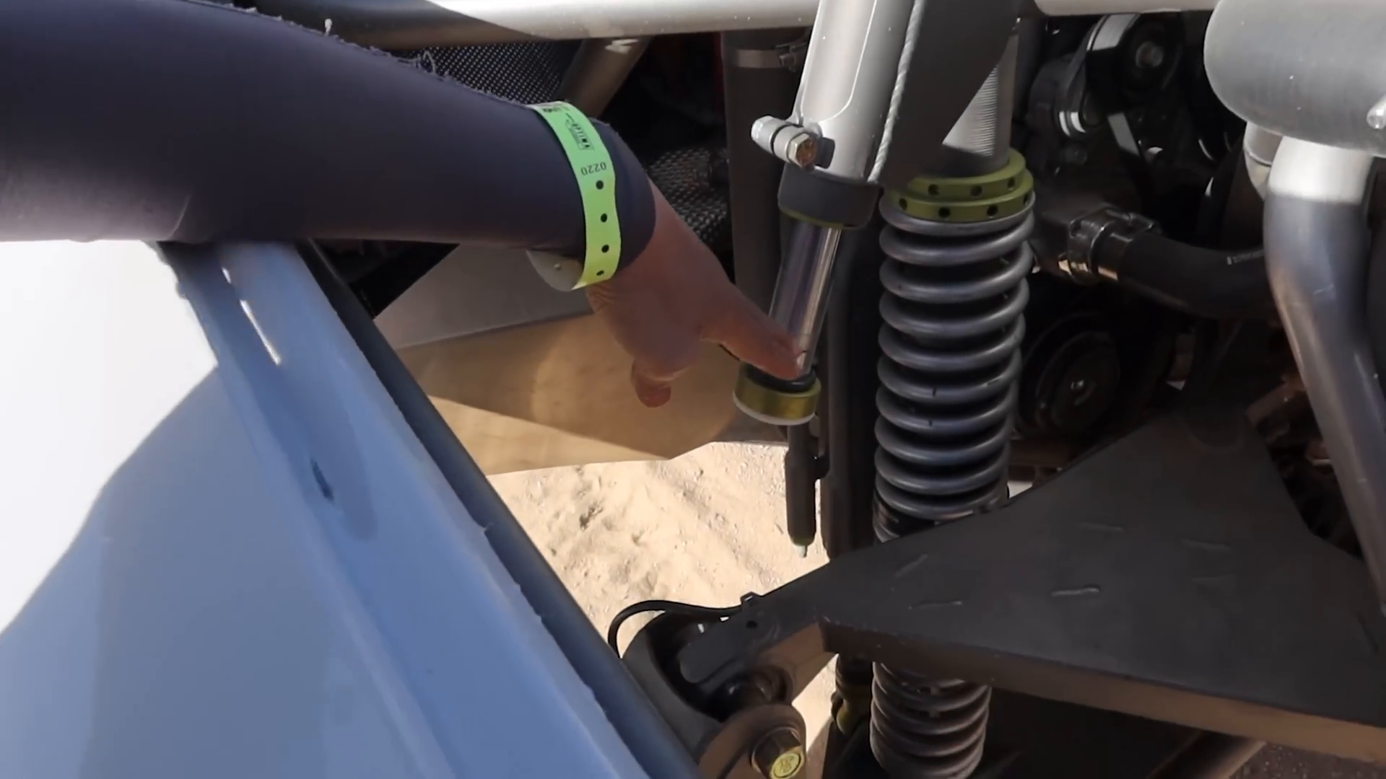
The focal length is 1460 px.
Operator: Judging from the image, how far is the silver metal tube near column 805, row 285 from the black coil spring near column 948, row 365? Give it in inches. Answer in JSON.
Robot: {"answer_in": 4.4}
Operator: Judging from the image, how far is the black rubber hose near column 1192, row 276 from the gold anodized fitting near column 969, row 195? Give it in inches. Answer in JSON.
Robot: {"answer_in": 7.0}
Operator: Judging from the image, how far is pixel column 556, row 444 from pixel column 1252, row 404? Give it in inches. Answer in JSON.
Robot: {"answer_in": 25.9}
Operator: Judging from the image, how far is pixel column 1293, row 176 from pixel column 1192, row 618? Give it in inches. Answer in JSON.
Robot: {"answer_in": 10.9}
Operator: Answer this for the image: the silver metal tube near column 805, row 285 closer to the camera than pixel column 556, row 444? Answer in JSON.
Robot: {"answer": true}
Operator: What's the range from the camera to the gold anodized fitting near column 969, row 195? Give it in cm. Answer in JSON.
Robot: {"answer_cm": 92.5}
